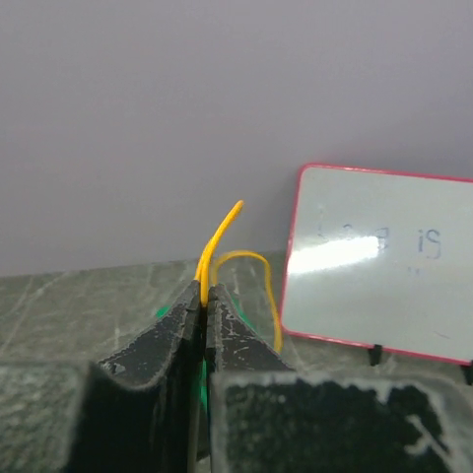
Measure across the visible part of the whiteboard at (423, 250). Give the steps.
Physical size ~ 29.5 cm
Endpoints: (412, 354), (431, 177)
Apparent size = sqrt((431 - 412)**2 + (354 - 177)**2) = 178 px
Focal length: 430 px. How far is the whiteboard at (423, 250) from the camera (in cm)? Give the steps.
Depth = focal length * physical size / apparent size = 430 * 29.5 / 178 = 71.3 cm
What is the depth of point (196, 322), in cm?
10.7
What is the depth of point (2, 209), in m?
0.721
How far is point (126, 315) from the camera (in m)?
0.765
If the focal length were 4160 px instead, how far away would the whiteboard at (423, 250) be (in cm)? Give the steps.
Depth = focal length * physical size / apparent size = 4160 * 29.5 / 178 = 689.4 cm
